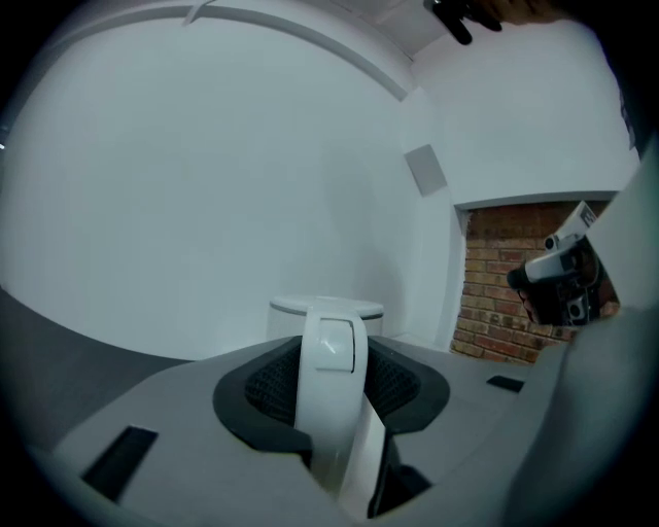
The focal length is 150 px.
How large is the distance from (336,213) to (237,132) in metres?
0.362

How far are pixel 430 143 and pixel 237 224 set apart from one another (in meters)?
0.802

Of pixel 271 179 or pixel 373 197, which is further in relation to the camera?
pixel 373 197

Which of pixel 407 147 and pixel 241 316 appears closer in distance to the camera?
pixel 241 316

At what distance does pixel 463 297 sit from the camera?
2.028ft

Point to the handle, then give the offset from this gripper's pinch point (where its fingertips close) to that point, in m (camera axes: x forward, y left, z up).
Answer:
(333, 382), offset (-0.037, 0.005, -0.012)

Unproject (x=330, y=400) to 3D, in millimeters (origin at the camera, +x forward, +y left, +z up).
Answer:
(69, -2, -77)

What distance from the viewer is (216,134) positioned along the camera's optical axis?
0.278 m

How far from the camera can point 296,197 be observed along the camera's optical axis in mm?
399

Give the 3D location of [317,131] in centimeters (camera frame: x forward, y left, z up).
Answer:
(41.3, 2.9, 42.1)

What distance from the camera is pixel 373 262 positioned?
0.549 metres

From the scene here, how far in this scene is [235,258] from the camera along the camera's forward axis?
1.101 ft

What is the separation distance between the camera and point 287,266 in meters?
0.401

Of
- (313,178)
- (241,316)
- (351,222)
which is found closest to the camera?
(241,316)

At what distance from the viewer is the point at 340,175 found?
0.464 metres

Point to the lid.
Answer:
[327, 305]

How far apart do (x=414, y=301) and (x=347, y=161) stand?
662 mm

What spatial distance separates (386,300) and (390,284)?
0.213 feet

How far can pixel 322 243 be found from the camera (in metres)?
0.447
